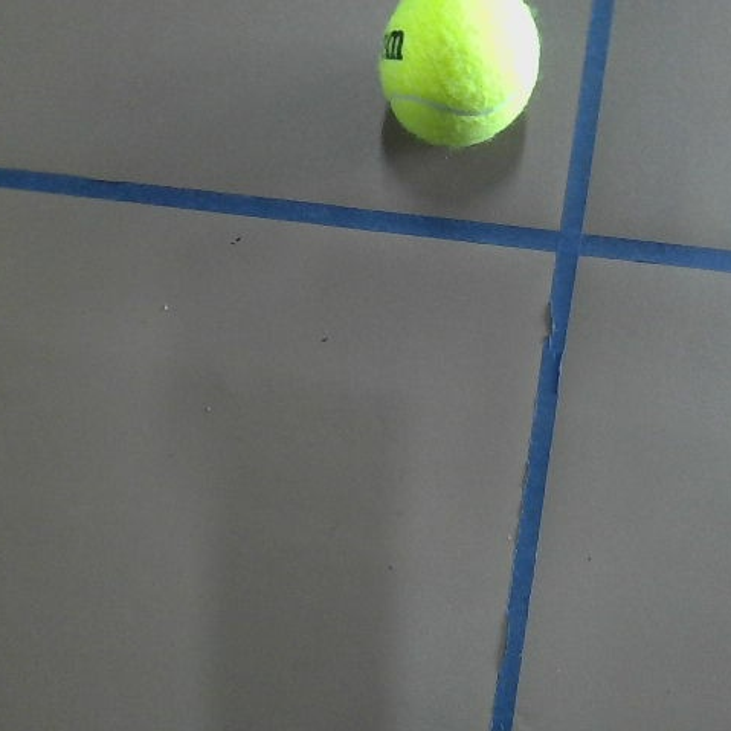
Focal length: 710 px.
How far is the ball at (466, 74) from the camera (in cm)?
28.9
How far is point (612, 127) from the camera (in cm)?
33.1
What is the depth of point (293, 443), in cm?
34.7
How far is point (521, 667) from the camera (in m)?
0.34
